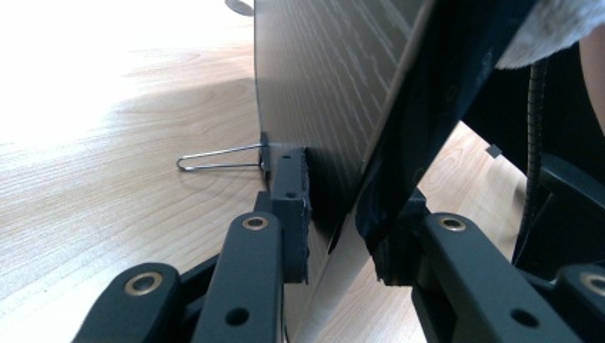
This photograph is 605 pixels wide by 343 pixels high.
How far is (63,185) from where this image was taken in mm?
201

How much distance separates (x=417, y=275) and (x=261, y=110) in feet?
0.769

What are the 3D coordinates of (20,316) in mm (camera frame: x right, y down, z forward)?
(-139, 72, 153)

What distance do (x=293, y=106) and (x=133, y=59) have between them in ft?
0.750

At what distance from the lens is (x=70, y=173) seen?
8.19 inches

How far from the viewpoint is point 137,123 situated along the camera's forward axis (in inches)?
10.14

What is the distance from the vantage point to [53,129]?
0.223 m

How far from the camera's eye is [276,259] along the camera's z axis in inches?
2.48

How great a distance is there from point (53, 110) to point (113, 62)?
82mm

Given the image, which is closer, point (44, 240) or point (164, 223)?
point (44, 240)

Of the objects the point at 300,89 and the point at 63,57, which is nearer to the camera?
the point at 300,89

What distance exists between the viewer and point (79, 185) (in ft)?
0.674

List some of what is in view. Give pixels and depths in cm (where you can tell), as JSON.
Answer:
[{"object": "thin board", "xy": [321, 93], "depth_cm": 9.5}, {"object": "small wire clip", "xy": [217, 159]}]

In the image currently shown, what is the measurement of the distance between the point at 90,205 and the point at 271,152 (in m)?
0.126

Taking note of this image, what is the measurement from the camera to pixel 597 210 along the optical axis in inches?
13.41

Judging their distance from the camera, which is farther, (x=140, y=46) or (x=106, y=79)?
(x=140, y=46)

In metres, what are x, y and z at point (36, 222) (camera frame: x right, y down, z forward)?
(-0.157, 0.030, 0.181)

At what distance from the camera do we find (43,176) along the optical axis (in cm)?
19.9
